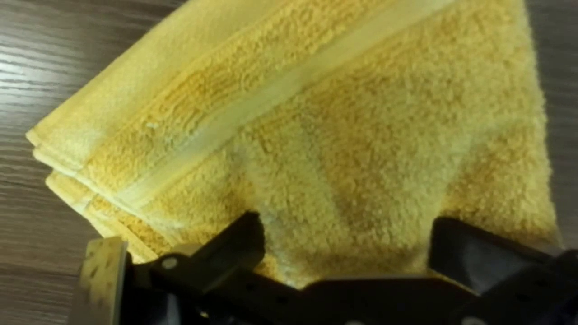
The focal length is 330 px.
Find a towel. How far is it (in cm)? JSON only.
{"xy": [361, 149], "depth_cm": 12.1}
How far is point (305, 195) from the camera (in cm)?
13.0
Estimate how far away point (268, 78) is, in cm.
11.6
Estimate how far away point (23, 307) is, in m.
0.19
